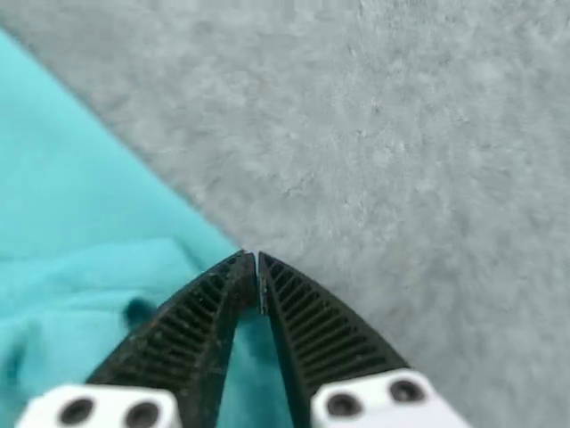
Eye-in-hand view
the teal shirt located at (80, 232) depth (from camera): 126 mm
spatial distance the teal shirt located at (80, 232) to the point at (529, 233): 179 mm
the point at (200, 122) vs the point at (385, 54) farther: The point at (385, 54)
